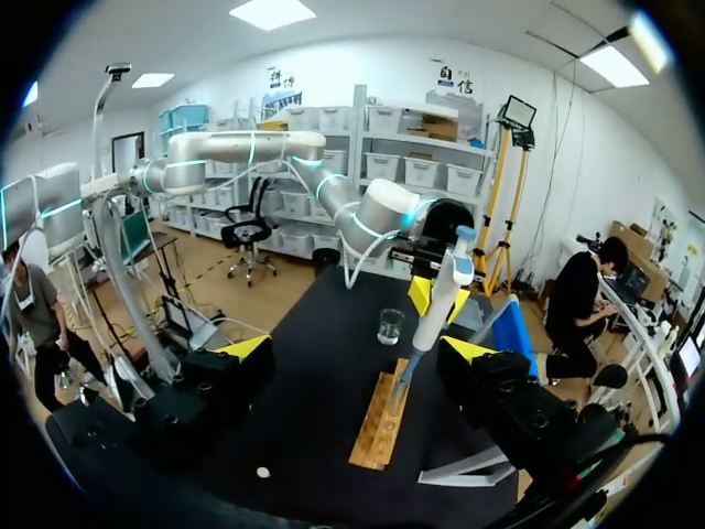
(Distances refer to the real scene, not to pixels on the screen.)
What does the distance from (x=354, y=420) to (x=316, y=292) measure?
18.83 inches

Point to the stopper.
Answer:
(261,473)

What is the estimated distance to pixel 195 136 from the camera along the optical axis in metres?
0.452

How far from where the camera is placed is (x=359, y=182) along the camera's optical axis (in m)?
1.932

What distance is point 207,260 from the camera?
2368 millimetres

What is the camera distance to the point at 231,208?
2099 millimetres

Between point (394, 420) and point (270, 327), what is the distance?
4.844 ft

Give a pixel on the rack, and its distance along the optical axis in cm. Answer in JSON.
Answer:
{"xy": [380, 423], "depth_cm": 32.7}

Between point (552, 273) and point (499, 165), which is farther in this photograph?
point (552, 273)

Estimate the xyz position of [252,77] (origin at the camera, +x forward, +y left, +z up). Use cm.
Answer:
(217.2, 138.6, 238.5)

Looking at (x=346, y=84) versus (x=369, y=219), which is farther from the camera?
(x=346, y=84)

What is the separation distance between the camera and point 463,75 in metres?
1.620

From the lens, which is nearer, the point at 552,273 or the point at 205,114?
the point at 552,273

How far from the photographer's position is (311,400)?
437mm

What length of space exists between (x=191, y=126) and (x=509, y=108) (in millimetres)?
3708

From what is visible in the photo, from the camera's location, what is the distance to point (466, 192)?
171.7 cm

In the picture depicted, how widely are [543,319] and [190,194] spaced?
108.93 inches

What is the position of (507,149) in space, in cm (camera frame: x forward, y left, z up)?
(177.3, -149.0, 106.8)

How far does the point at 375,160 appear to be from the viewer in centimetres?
179.7
